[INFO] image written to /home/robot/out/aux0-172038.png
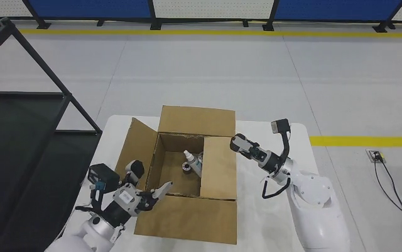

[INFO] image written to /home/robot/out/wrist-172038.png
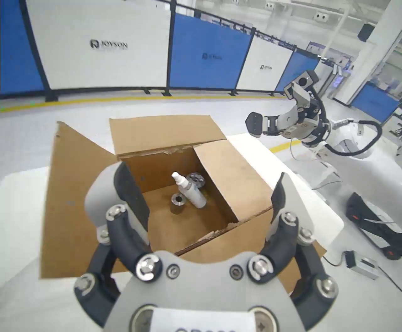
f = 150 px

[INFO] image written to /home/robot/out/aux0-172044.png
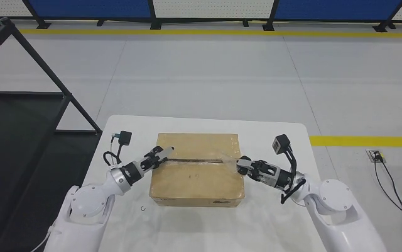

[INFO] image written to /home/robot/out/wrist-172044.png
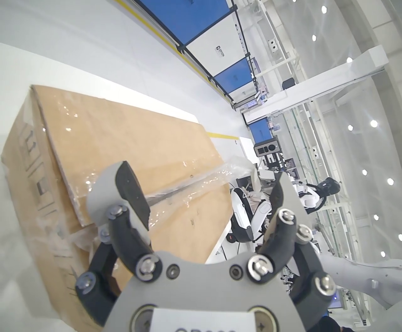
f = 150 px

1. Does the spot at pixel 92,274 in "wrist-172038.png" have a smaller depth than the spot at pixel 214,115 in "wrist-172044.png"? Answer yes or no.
Yes.
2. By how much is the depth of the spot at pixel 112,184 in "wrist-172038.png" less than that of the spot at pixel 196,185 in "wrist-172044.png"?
5.9 inches.
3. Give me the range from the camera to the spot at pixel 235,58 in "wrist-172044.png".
136.3 inches.
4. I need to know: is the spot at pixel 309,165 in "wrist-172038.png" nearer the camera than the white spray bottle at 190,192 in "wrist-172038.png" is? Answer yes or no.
No.
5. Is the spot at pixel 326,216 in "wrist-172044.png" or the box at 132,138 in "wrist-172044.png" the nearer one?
The box at 132,138 in "wrist-172044.png".
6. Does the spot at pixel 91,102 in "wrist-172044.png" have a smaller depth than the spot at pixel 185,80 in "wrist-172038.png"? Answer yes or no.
Yes.
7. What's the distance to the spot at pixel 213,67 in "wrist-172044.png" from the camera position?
140.3 inches.
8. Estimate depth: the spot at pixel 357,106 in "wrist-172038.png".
176.1 inches.
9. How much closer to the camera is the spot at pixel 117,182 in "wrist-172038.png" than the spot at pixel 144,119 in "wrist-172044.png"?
4.4 inches.
